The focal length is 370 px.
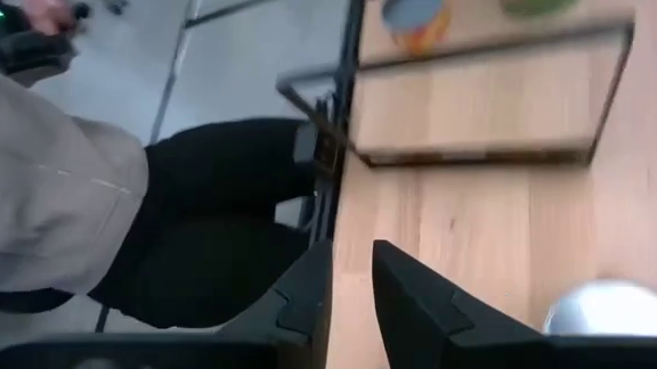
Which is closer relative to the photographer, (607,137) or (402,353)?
(402,353)

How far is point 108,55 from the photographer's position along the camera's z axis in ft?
8.286

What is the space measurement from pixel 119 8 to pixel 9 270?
9.221 feet

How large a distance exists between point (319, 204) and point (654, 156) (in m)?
0.299

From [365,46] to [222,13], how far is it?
1.910 metres

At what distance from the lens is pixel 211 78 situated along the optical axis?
1940mm

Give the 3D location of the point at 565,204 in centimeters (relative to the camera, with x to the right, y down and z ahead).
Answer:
(19.8, 1.7, 31.3)

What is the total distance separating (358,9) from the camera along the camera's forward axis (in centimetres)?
49.5

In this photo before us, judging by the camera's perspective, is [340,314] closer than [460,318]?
No

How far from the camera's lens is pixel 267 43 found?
5.948ft

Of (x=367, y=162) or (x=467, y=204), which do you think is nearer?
(x=467, y=204)

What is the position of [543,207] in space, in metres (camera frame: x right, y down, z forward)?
(0.184, 0.020, 0.319)

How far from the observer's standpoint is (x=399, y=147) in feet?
1.159

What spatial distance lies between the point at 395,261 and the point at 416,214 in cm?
29.5

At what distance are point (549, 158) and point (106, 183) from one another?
0.601 m

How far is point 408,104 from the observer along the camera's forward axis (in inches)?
14.26

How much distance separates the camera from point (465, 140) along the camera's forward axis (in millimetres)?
325

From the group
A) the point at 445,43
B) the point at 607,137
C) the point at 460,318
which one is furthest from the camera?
the point at 445,43

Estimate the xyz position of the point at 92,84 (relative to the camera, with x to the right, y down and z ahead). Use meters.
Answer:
(-1.589, -0.673, 2.478)

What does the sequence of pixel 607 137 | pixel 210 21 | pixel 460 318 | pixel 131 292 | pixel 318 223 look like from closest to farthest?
pixel 460 318 → pixel 607 137 → pixel 318 223 → pixel 131 292 → pixel 210 21

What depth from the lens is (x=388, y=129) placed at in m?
0.365

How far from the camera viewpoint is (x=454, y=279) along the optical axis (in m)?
0.336

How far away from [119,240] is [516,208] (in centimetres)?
58.4
